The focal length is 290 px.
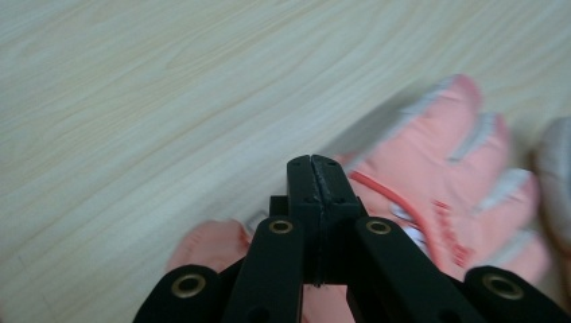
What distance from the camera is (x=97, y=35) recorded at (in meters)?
0.207

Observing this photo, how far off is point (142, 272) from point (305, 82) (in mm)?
152

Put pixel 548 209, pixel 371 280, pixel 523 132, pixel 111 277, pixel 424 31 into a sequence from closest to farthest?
1. pixel 371 280
2. pixel 111 277
3. pixel 548 209
4. pixel 523 132
5. pixel 424 31

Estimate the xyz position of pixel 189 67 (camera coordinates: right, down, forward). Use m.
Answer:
(-0.067, -0.065, 0.201)

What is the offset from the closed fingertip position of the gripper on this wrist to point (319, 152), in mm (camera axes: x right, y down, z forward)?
(12, -13, 70)

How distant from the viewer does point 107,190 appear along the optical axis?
0.167 meters

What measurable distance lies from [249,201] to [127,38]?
0.491ft

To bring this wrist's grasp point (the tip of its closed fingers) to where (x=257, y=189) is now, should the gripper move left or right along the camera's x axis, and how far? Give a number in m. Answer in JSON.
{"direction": "left", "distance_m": 0.026}

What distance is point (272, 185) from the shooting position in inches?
6.85

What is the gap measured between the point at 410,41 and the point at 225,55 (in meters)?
0.140

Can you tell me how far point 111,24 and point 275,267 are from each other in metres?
0.231

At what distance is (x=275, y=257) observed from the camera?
63 millimetres

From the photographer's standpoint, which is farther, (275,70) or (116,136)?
(275,70)

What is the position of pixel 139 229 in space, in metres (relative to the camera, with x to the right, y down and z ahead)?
(-0.080, 0.037, 0.160)

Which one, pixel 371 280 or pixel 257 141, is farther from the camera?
pixel 257 141

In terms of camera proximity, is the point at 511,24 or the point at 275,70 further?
the point at 511,24

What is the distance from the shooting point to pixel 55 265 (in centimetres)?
15.1

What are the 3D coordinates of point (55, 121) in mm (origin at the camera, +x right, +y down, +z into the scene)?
(-143, -25, 181)

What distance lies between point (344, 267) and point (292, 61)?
6.43 inches

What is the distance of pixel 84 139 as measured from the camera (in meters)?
0.178

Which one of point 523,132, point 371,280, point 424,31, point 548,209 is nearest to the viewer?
point 371,280

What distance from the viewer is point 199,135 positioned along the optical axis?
7.21 inches

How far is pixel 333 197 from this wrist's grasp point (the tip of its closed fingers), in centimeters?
3.0

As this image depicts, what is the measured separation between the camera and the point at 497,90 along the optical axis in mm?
211

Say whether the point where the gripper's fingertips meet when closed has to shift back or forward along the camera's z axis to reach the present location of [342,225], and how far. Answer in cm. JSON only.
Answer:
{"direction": "back", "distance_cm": 3.3}

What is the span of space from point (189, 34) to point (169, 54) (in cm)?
2.2

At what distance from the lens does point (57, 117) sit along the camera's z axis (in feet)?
0.597
